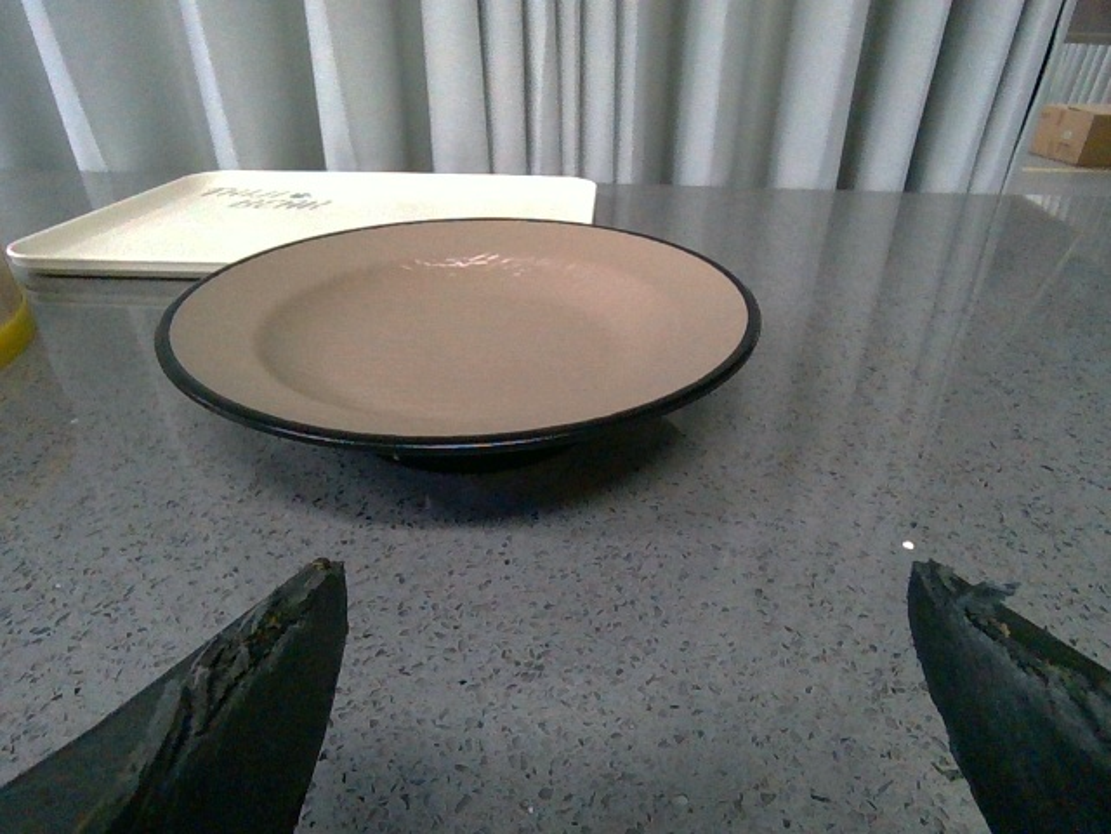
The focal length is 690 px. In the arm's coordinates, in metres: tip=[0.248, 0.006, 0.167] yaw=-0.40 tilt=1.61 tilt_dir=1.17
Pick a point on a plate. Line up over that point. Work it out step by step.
Plate: pixel (434, 337)
Spot straight below the gripper: below the picture
Error right in the picture ~ -0.063 m
Error up in the picture ~ 0.214 m
Picture right, in the arm's axes = (cos(yaw), sin(yaw)) = (cos(-0.40), sin(-0.40)) = (0.921, -0.389)
Picture up, in the arm's axes = (-sin(yaw), cos(yaw)) = (0.389, 0.921)
Move = error right * picture right + error up * picture up = -0.063 * (0.921, -0.389) + 0.214 * (0.389, 0.921) = (0.025, 0.222) m
New position = tip + move = (0.248, 0.006) + (0.025, 0.222) = (0.273, 0.228) m
Distance to move = sqrt(0.025**2 + 0.222**2) = 0.223 m
Lined up before moving (within 0.02 m)? 0.223 >= 0.02, so no
